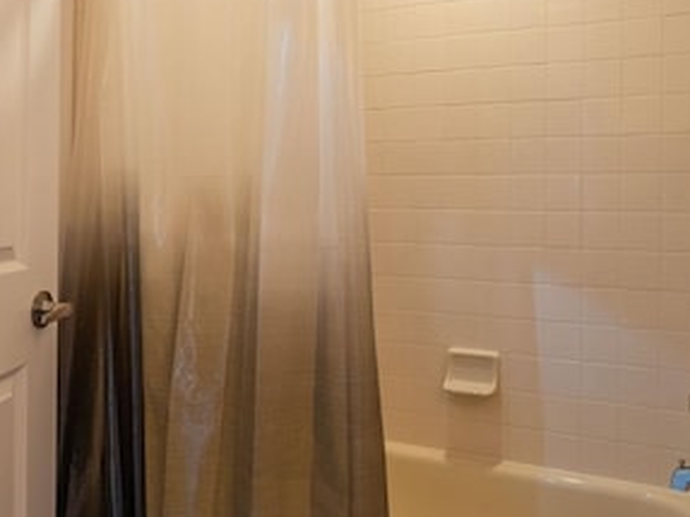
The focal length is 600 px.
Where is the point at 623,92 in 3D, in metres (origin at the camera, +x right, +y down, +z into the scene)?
(0.77, -0.45, 1.49)

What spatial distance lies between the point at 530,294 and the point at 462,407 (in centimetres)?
40

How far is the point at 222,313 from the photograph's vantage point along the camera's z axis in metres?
1.34

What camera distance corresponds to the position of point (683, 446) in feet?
4.88

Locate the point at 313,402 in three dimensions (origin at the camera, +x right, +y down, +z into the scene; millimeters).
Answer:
(-44, 276, 1238)

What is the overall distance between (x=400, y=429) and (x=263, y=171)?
1028mm

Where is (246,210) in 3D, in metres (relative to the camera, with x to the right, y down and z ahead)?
(-0.19, -0.11, 1.33)

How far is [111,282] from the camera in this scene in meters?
1.47

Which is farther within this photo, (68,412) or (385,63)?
(385,63)

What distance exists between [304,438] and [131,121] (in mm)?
790

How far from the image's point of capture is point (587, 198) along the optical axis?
5.15 feet

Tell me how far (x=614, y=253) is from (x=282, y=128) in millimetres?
953

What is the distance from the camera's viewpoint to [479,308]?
1761 mm

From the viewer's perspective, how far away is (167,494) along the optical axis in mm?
1361

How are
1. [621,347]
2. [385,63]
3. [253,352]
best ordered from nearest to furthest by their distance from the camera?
1. [253,352]
2. [621,347]
3. [385,63]

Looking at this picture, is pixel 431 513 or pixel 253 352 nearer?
pixel 253 352

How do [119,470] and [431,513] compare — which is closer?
[119,470]

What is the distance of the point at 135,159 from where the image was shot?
1.43 meters

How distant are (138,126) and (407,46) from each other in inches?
32.9

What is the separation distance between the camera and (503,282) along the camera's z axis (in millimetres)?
1713

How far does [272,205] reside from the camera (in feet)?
4.09

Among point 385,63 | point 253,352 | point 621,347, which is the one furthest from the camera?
point 385,63

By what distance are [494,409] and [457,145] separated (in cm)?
79
